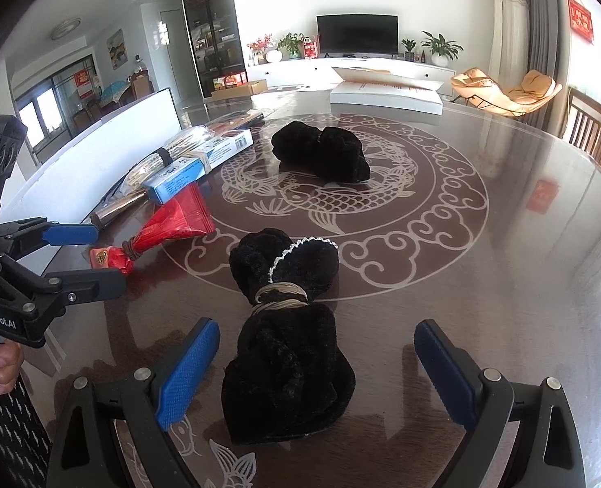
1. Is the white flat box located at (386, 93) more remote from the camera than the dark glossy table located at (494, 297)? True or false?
True.
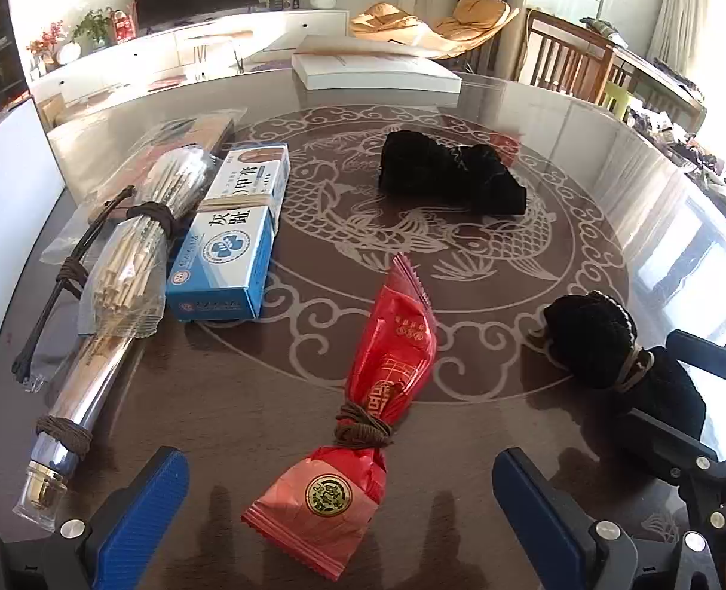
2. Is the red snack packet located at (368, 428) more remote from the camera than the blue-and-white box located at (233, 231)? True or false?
False.
